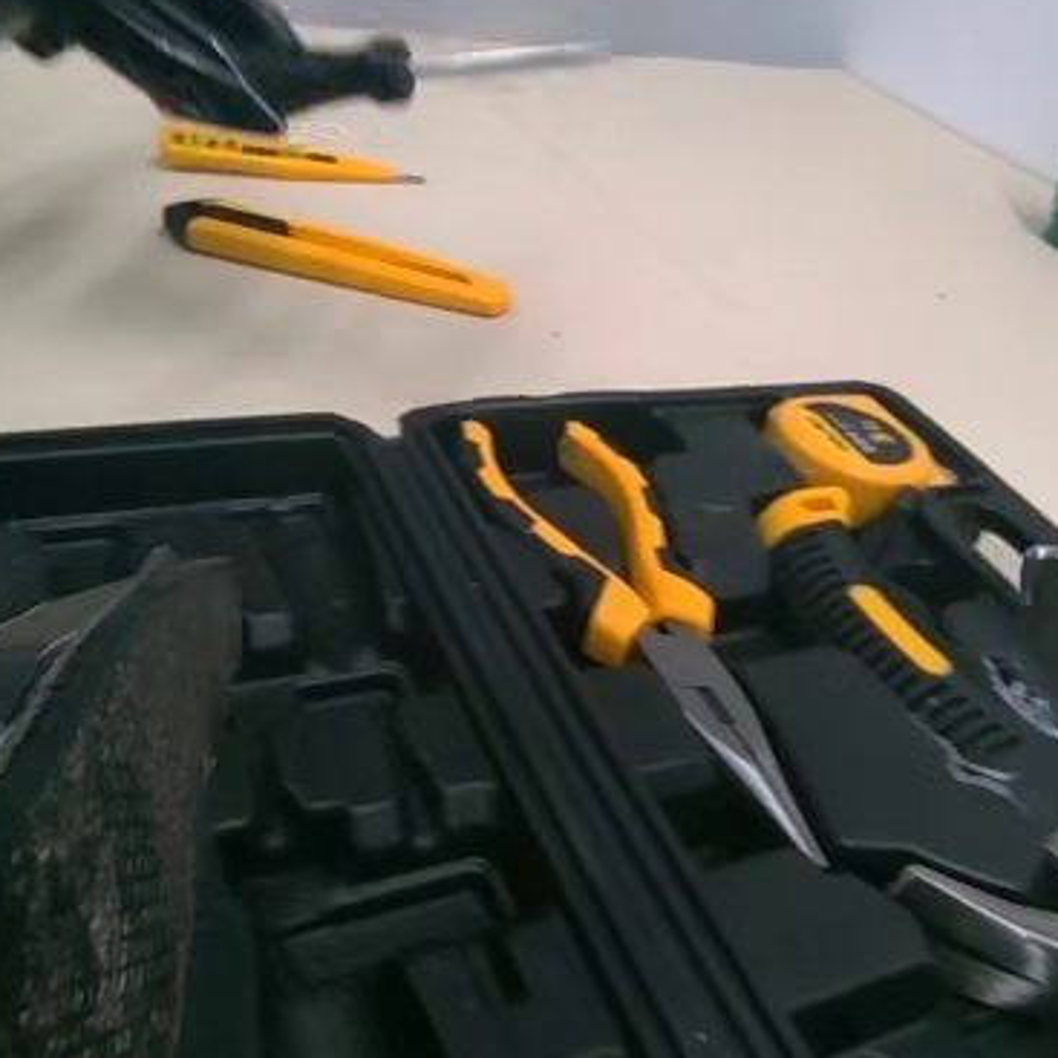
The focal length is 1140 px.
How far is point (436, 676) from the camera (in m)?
0.256
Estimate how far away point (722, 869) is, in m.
0.226
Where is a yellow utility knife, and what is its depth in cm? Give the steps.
Pixel: (332, 258)
Edge pixels: (162, 218), (511, 297)
Size in pixels = √((511 - 162)² + (297 - 218)²) = 358 px
Physical size ≈ 14.5 cm
Distance from the camera = focal length · physical size / size in pixels = 1140 · 14.5 / 358 = 46.2 cm
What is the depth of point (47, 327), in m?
0.389
